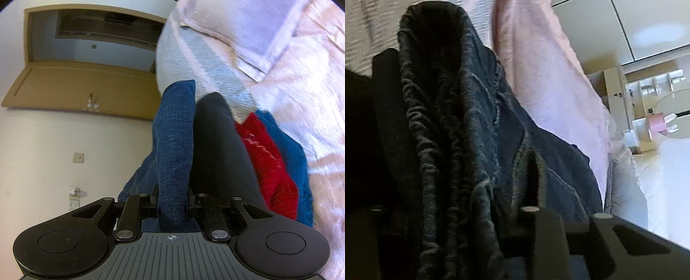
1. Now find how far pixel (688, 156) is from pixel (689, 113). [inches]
Approximately 13.5 inches
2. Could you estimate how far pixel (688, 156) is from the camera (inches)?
Approximately 84.3 inches
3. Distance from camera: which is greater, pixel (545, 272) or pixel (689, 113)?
Pixel (689, 113)
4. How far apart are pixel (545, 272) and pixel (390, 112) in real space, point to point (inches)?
Approximately 3.5 inches
